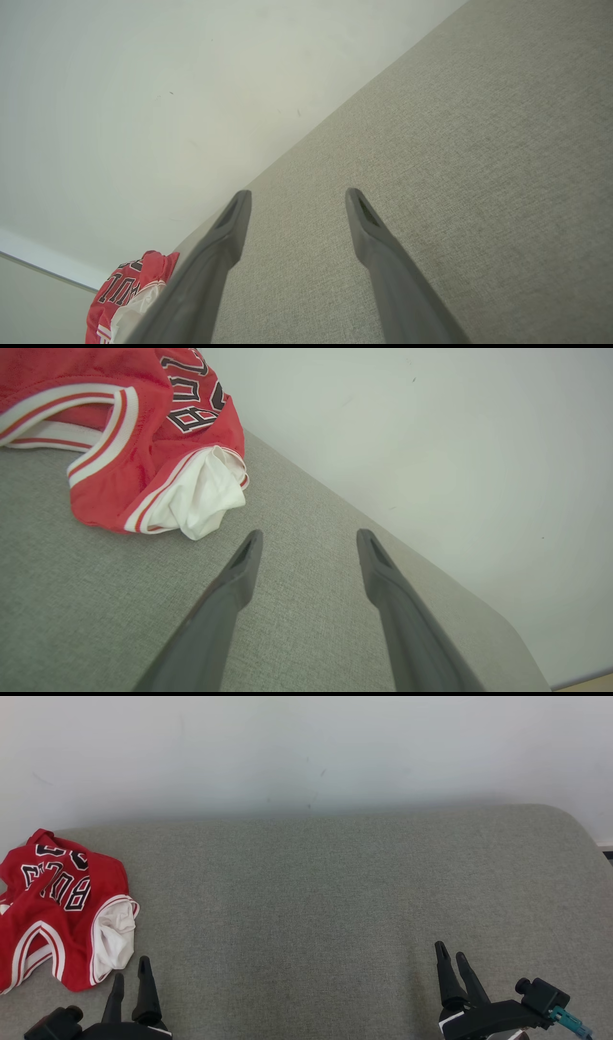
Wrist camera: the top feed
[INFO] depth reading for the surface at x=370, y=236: 0.08 metres
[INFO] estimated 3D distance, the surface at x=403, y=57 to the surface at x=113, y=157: 0.79 metres
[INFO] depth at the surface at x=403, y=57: 0.36 metres
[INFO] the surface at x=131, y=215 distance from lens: 0.81 metres
